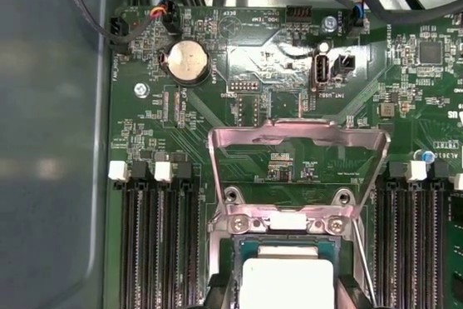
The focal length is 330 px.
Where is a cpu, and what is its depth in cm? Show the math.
Location: (287, 299)
Edges: (239, 301), (333, 301)
Apparent size = 333 − 239 = 94 px
True size ≈ 4.2 cm
Distance from the camera = focal length × true size / apparent size = 330 × 4.2 / 94 = 14.7 cm
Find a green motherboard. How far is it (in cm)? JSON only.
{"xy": [249, 71], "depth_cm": 16.6}
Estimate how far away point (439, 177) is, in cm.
14.7
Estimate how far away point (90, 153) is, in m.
0.153
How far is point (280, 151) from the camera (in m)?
0.165
